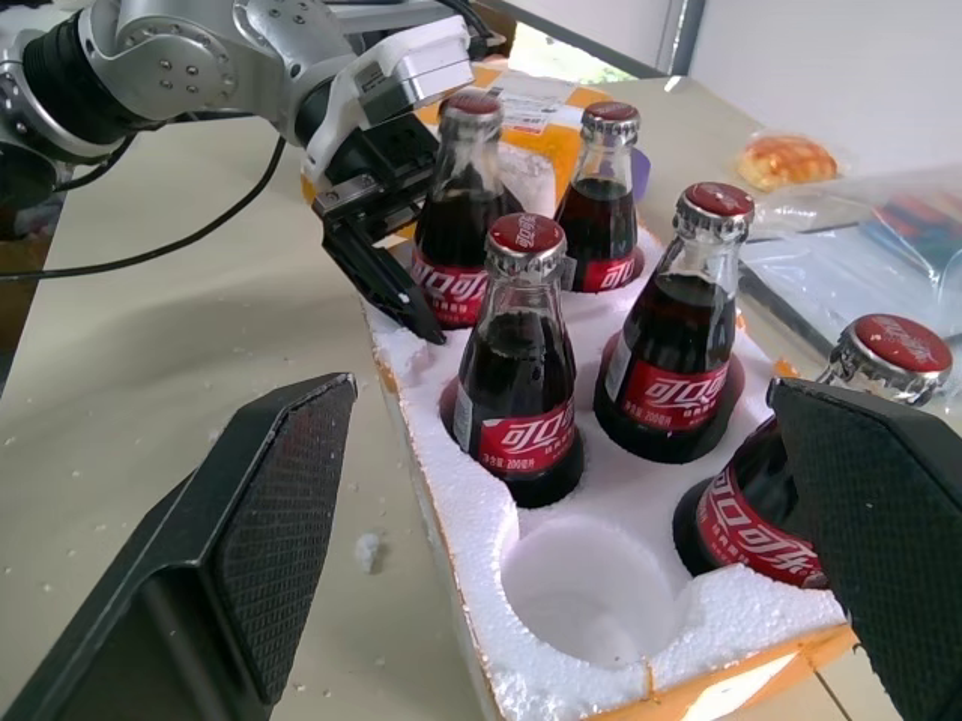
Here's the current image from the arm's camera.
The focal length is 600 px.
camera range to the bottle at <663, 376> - 25.2 centimeters
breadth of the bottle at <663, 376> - 4.4 centimeters
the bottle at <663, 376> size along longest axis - 11.9 centimeters
